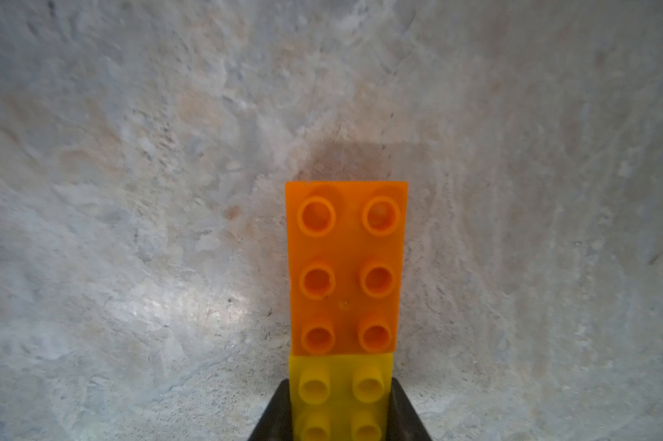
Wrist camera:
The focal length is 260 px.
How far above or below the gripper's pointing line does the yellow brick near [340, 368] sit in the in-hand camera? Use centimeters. 2 up
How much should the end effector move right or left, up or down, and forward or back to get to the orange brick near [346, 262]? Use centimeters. 0 right, then 5 up, then 0 back
